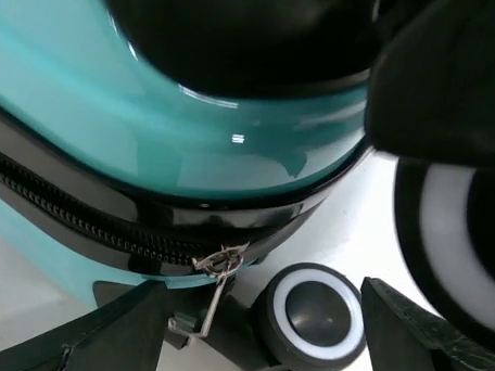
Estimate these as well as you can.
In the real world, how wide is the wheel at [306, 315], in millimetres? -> 52
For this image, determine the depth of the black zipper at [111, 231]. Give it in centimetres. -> 11
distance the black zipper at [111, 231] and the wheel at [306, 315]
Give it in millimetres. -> 104
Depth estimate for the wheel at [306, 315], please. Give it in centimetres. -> 19
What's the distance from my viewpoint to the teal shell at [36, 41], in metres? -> 0.08
